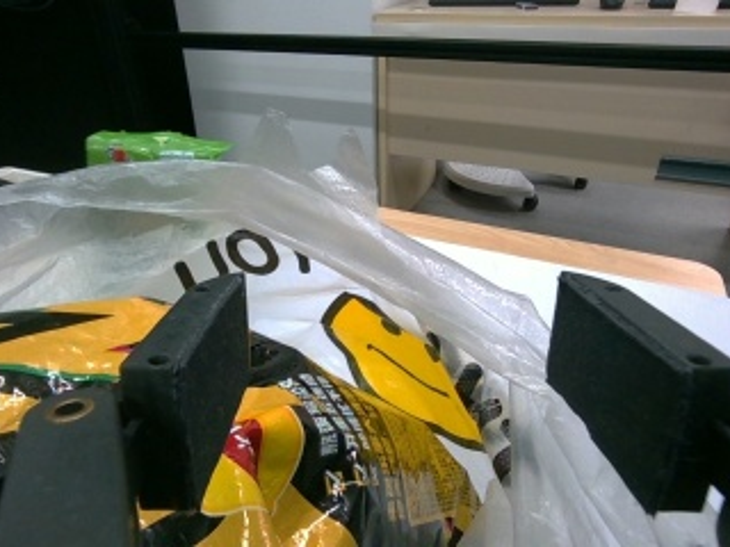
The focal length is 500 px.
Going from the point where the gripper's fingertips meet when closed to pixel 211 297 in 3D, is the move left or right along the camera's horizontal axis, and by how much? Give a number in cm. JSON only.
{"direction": "left", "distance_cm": 3.4}

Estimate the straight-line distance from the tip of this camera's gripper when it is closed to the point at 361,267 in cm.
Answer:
8.9

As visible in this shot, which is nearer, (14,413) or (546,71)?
(14,413)

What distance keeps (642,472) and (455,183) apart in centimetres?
216.8

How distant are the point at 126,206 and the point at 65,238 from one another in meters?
0.035

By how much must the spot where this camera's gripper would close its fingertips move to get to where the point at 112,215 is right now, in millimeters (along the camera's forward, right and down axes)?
(93, -113, -31)

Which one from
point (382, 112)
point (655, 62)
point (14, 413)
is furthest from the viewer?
point (382, 112)

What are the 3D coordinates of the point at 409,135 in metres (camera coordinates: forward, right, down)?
(1.575, 0.140, -0.438)

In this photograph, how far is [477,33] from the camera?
129.5 cm

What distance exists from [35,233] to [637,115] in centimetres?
141.1

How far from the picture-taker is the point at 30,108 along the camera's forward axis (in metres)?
1.336

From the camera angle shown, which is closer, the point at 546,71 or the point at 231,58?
the point at 546,71

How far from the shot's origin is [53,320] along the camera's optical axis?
14.8cm

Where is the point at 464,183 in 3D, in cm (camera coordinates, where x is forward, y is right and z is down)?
(201.3, 40.0, -36.5)

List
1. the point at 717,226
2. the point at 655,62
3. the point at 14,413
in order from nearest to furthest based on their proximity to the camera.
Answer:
the point at 14,413, the point at 655,62, the point at 717,226

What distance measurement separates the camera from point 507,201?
79.18 inches

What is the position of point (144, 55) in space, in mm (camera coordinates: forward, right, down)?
(1473, -663, -657)

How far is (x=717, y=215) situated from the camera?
186.0cm

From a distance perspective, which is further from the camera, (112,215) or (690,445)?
(112,215)

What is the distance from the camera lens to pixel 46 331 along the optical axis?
143 millimetres

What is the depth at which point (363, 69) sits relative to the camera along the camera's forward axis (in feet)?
4.858

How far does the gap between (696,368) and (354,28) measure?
152.6 cm

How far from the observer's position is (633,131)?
1.296 meters

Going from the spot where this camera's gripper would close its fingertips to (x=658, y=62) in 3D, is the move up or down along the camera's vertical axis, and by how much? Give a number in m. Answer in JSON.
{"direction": "up", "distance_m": 0.405}

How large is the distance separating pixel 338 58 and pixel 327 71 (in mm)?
58

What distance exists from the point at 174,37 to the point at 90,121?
1.215 feet

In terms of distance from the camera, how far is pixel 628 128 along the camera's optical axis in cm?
129.7
